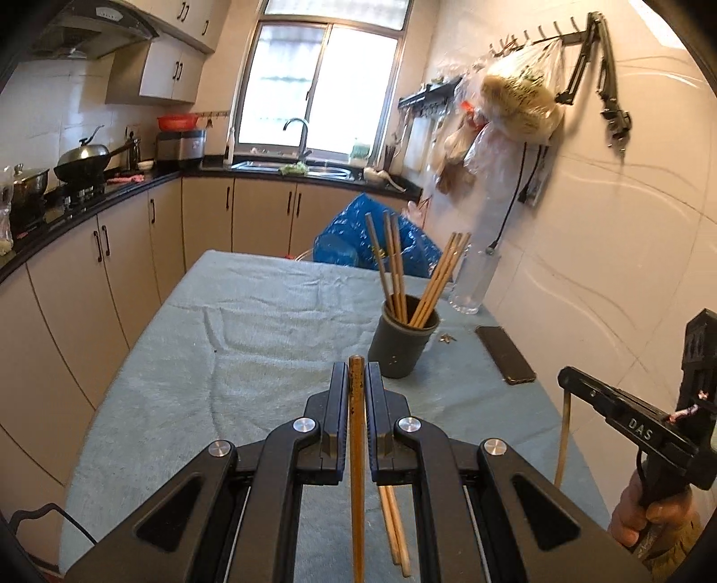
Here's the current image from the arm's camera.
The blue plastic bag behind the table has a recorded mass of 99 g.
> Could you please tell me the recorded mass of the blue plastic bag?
The recorded mass of the blue plastic bag is 99 g.
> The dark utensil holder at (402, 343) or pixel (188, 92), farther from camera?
Pixel (188, 92).
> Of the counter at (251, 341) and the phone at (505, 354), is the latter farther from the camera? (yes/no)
Yes.
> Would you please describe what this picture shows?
A gripper holds a chopstick over a cloth-covered table in a kitchen, with a dark cup of chopsticks and a phone-like object on the table and a second hand-held gripper at the right.
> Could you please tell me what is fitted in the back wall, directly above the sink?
It is a window with bright light coming through it.
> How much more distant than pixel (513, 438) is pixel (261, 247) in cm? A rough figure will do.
126 cm.
